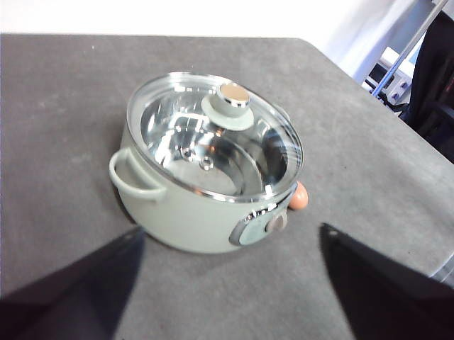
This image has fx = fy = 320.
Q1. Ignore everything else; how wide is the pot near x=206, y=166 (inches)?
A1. For the pot near x=206, y=166, the width is 9 in.

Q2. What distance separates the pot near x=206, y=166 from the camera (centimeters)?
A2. The distance from the camera to the pot near x=206, y=166 is 54 cm.

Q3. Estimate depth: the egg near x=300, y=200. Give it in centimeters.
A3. Relative to the camera, the egg near x=300, y=200 sits at a depth of 54 cm.

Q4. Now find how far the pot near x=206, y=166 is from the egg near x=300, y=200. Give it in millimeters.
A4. Measured point to point, the egg near x=300, y=200 and the pot near x=206, y=166 are 169 mm apart.

